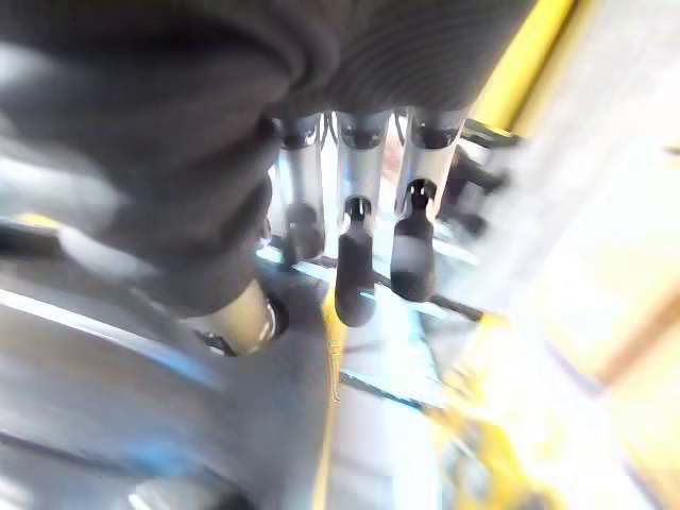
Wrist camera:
From the viewpoint of this photo, pixel 353,77 is 7cm away.
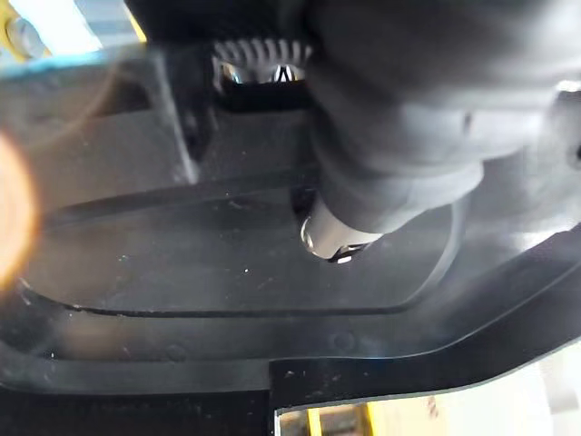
From the viewpoint of this photo, pixel 553,208 is 17cm away.
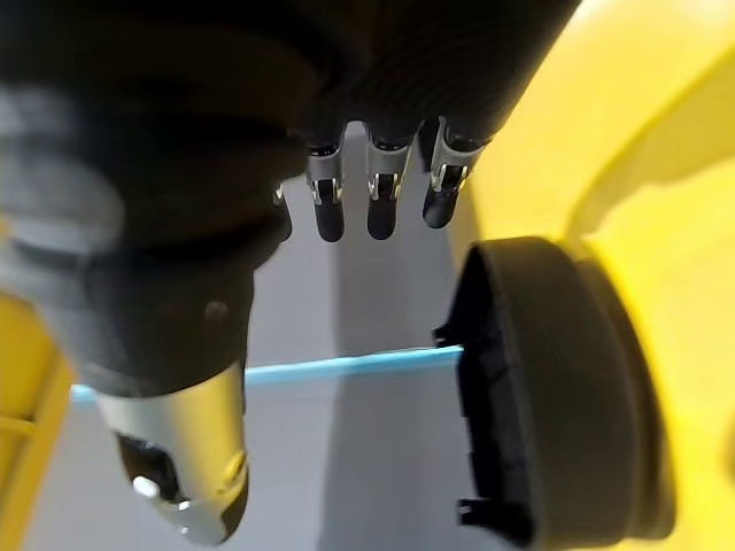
From the viewpoint of this photo, pixel 559,273 is 17cm away.
